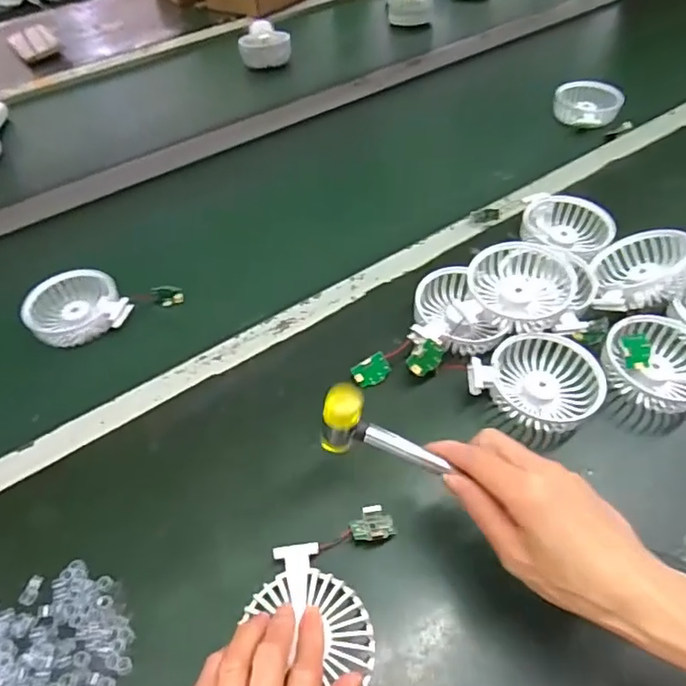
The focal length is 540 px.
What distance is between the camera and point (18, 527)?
15.91 inches

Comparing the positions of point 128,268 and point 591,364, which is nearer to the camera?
point 591,364

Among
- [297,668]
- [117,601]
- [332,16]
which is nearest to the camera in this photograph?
[297,668]

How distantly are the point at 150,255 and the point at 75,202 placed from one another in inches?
5.05

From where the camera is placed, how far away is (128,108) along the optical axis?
1.008m

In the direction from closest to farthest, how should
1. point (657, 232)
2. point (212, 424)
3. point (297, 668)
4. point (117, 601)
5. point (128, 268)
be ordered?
point (297, 668), point (117, 601), point (212, 424), point (657, 232), point (128, 268)

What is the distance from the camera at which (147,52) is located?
3.397ft

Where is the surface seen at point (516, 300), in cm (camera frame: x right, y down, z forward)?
(15.7, -3.8, 49.0)

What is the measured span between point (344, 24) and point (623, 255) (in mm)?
940

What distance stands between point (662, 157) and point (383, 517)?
1.966 feet

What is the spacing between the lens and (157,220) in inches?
32.74

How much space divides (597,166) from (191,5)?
3.141ft

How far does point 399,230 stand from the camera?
910mm

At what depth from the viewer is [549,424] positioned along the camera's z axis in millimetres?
449

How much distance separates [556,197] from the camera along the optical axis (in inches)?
23.67

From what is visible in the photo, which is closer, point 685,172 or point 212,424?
point 212,424

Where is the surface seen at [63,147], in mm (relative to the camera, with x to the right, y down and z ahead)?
(-482, -338, 921)

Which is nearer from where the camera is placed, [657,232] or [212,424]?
[212,424]

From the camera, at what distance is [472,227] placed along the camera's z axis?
24.67 inches

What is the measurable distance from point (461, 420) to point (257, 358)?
7.62 inches

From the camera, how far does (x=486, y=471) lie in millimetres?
325

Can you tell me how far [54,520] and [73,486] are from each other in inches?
1.09

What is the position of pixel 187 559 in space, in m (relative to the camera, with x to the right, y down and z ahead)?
(-0.112, 0.155, 0.385)
